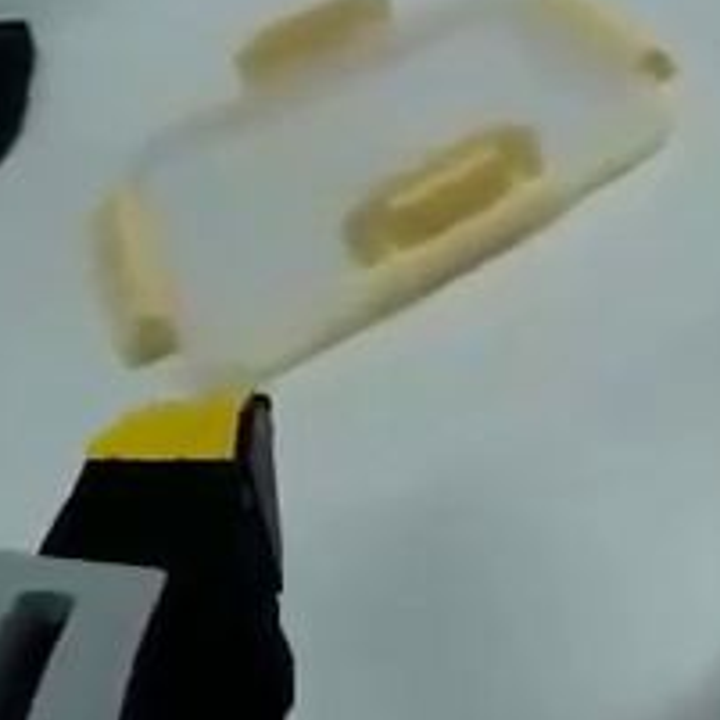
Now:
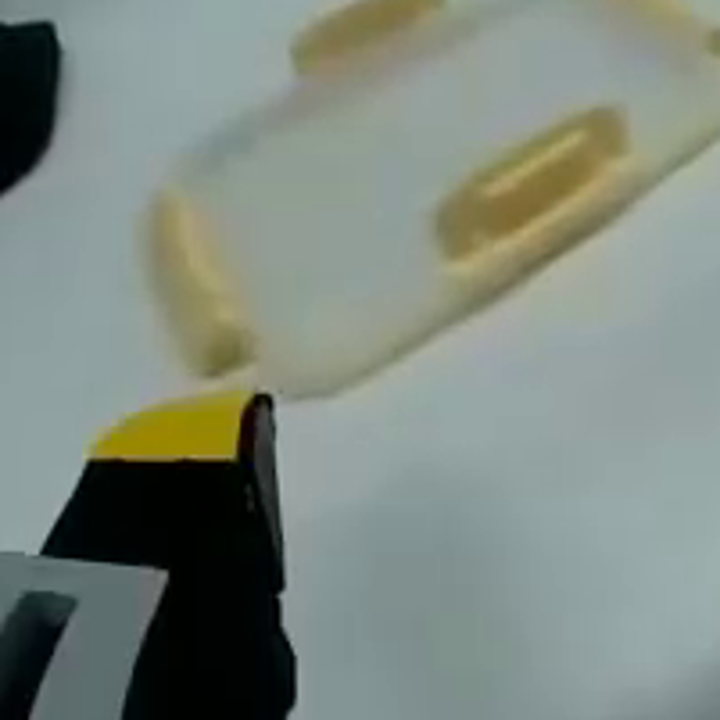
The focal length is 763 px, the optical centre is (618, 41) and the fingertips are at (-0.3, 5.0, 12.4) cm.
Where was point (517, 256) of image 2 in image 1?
[428, 265]
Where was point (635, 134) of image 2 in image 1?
[548, 153]
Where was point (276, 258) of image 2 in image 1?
[206, 258]
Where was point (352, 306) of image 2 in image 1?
[271, 306]
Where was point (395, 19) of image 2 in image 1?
[340, 32]
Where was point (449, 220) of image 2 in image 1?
[359, 228]
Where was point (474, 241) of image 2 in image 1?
[384, 250]
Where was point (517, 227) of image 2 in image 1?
[428, 237]
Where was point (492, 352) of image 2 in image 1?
[411, 356]
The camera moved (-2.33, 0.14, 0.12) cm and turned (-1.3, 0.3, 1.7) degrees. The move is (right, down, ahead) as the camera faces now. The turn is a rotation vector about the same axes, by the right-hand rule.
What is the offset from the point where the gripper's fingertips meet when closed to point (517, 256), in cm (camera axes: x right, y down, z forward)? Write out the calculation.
Same point in image 1: (428, 265)
Lens distortion: too large to triangulate
Estimated depth ≈ 19.4 cm
Right of the camera = (x - centre x) · depth / focal length = (517 - 618) · 19.4 / 763 = -2.6 cm
Down from the camera = (y - centre y) · depth / focal length = (256 - 41) · 19.4 / 763 = 5.5 cm
From the fingertips = (right, down, depth) - fingertips = (-2.6, 5.5, 19.4) - (-0.3, 5.0, 12.4) = (-2.3, 0.5, 7.0) cm
Between the fingers? no
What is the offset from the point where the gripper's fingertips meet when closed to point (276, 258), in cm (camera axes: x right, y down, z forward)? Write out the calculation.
Same point in image 1: (206, 258)
Lens distortion: too large to triangulate
Estimated depth ≈ 20.3 cm
Right of the camera ≈ -10.1 cm
Down from the camera ≈ 6.4 cm
From the fingertips = (right, down, depth) - fingertips = (-10.1, 6.4, 20.3) - (-0.3, 5.0, 12.4) = (-9.8, 1.4, 7.9) cm
Between the fingers? no
